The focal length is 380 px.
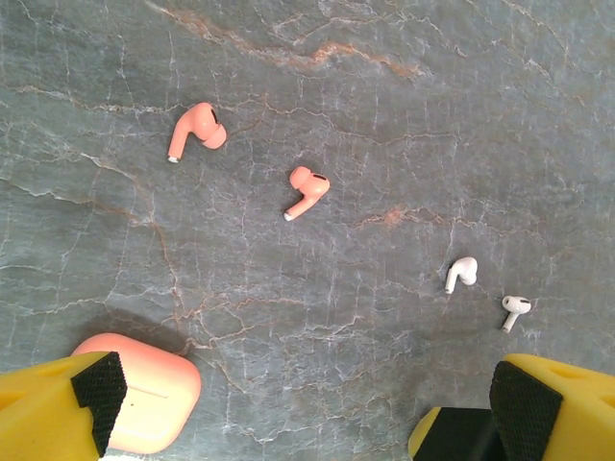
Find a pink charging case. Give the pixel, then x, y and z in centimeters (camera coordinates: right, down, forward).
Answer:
[149,389], at (-6.8, 7.0, 16.6)

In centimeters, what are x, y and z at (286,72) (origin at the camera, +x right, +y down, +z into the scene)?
(-0.9, -9.1, 21.5)

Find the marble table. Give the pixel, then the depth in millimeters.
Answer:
(404, 86), 259 millimeters

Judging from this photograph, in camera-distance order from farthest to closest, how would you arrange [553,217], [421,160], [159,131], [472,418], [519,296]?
[553,217] > [519,296] > [421,160] > [472,418] > [159,131]

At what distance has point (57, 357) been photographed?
0.166m

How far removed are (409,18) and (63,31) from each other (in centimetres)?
21.1

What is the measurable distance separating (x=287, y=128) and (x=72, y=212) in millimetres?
118

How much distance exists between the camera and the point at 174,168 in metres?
0.187

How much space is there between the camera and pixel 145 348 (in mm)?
172

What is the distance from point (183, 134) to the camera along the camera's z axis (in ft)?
0.597

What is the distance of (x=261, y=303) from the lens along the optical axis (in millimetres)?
213

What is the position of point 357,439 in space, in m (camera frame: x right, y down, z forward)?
(0.037, 0.140, 0.252)

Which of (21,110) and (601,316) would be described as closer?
(21,110)

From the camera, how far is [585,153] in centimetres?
38.5

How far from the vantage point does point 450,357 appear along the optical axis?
0.294m

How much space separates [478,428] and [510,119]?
24.6 centimetres

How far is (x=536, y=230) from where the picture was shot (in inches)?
13.61

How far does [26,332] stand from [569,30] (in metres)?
0.485

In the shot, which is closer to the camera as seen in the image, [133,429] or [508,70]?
[133,429]
